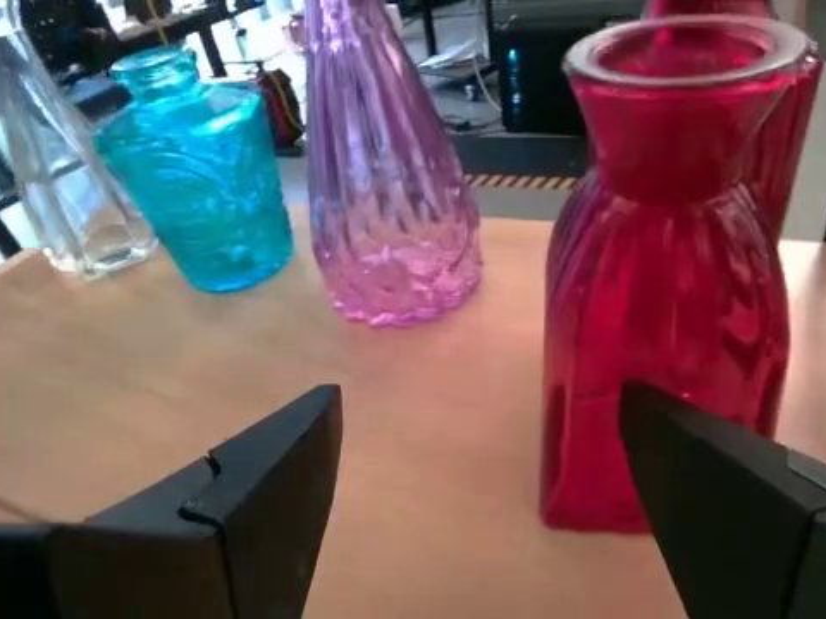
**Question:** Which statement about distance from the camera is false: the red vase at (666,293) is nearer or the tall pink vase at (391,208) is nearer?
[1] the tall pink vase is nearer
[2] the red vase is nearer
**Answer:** [1]

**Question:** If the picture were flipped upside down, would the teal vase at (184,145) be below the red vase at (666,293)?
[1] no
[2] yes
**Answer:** [2]

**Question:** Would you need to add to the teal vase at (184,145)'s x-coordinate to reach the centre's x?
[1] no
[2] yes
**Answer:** [2]

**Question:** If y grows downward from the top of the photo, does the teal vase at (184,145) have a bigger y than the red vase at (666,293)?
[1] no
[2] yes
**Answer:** [1]

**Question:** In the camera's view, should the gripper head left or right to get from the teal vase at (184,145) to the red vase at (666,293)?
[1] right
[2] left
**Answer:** [1]

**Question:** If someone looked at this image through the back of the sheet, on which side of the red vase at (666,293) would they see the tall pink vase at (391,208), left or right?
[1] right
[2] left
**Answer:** [1]

